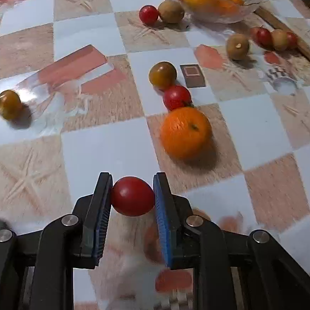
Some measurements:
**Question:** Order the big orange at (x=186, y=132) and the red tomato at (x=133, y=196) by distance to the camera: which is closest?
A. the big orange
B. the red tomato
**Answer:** B. the red tomato

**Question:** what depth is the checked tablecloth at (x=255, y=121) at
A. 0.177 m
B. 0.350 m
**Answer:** A. 0.177 m

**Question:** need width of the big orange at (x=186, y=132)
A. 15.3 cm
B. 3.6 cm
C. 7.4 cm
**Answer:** B. 3.6 cm

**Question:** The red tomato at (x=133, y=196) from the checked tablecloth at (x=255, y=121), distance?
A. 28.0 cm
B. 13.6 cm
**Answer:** B. 13.6 cm

